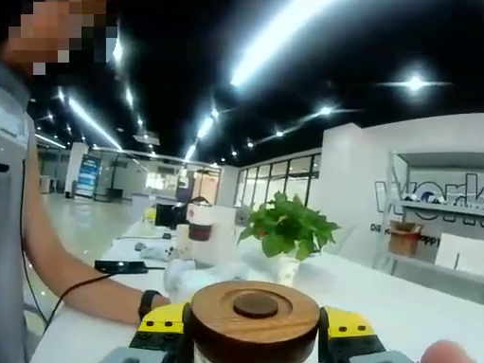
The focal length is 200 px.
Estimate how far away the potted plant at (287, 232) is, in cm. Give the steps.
Physical size ~ 26.0 cm
Opposite edges: (261, 206), (309, 255)
Apparent size = sqrt((309 - 261)**2 + (255 - 206)**2) = 69 px
Depth = focal length * physical size / apparent size = 200 * 26.0 / 69 = 75.4 cm
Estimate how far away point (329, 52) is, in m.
1.728
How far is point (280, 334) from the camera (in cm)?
8.2
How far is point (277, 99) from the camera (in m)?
2.992
